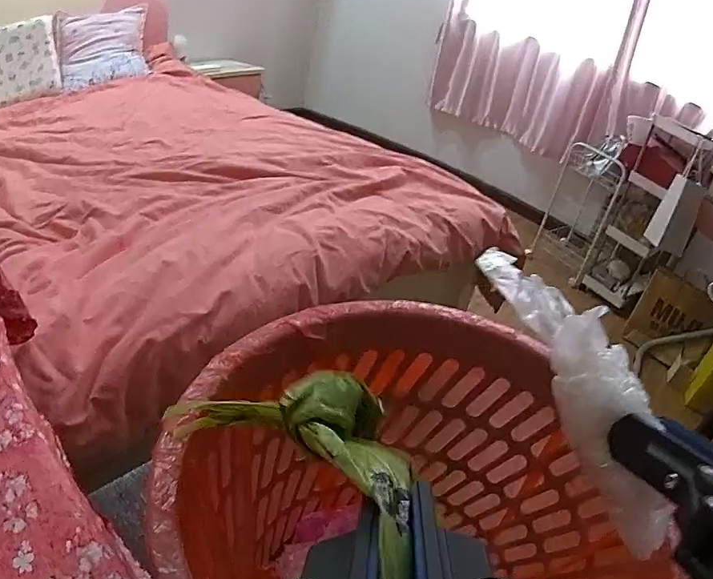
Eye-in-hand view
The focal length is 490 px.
Question: Report the depth value at the spot at x=656, y=170. Use a full sentence.
Answer: The spot at x=656, y=170 sits 1.53 m from the camera.

Question: Using depth, how far is the spot at x=656, y=170 from the spot at x=614, y=115? Use a full sentence.
Answer: The distance of the spot at x=656, y=170 from the spot at x=614, y=115 is about 0.43 m.

Question: How far into the scene is the spot at x=571, y=104, counting from the camera? Use a full sentence.
Answer: The distance between the camera and the spot at x=571, y=104 comes out to 1.97 m.

Question: Can you tell me which is farther away, the spot at x=81, y=71 or the spot at x=240, y=442? Use a full sentence.
Answer: Given the spot at x=81, y=71 and the spot at x=240, y=442, the farther one from the lens is the spot at x=81, y=71.

Question: If you measured straight from the spot at x=240, y=442 to the spot at x=605, y=250 with a ruler, what would you get? Use a full sentence.
Answer: From the spot at x=240, y=442 to the spot at x=605, y=250 it is 1.94 m.

Question: depth of the spot at x=605, y=250
Use a full sentence.
Answer: The camera is separated from the spot at x=605, y=250 by 1.86 m.

